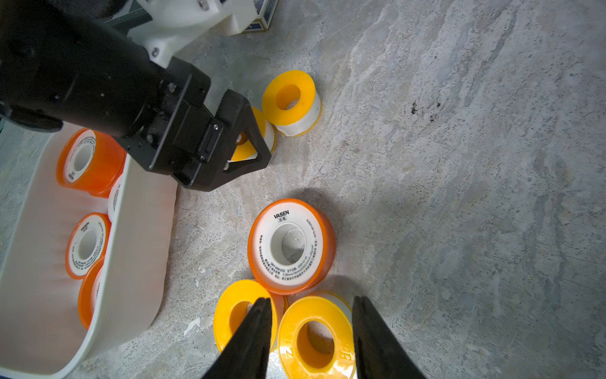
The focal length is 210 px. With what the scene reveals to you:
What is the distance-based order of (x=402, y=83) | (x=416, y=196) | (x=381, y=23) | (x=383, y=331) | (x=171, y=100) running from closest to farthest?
(x=383, y=331)
(x=171, y=100)
(x=416, y=196)
(x=402, y=83)
(x=381, y=23)

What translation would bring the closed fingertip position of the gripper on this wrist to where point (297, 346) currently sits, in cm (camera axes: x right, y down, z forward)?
(-0.7, 5.4, 5.4)

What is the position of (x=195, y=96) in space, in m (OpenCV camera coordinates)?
(-0.072, -0.054, 0.137)

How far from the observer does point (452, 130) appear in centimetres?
17.2

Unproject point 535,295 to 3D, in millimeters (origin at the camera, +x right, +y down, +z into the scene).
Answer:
(143, 63, 133)

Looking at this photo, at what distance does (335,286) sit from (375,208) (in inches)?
2.63

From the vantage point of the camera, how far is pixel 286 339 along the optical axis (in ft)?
0.497

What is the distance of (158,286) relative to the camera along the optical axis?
0.210 meters

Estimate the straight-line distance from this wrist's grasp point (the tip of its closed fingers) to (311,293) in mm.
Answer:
82

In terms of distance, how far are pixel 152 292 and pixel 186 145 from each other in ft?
0.495

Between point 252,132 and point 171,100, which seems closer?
point 171,100

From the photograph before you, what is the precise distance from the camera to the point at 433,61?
0.192 meters

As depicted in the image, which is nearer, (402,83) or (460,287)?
(460,287)

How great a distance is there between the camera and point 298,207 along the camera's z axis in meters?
0.172

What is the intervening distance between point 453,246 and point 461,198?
34 millimetres

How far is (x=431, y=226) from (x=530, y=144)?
8.8 centimetres

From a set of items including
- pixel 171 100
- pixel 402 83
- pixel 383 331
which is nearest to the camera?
pixel 383 331

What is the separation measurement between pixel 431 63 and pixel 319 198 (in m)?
0.152

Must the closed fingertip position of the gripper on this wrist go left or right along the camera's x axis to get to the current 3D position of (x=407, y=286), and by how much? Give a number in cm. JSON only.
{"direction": "right", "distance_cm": 7.2}

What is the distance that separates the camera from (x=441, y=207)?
16.1 cm

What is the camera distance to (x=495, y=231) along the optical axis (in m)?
0.147

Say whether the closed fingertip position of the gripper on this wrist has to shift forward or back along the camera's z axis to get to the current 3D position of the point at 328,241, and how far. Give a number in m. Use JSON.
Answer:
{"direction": "forward", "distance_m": 0.067}

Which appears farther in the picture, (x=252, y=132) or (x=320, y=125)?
(x=320, y=125)

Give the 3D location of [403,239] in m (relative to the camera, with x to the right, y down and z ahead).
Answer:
(0.074, 0.038, 0.164)

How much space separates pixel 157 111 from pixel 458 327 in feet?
0.776

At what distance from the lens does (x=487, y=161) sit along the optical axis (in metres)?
0.159

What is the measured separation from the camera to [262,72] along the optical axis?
25.5cm
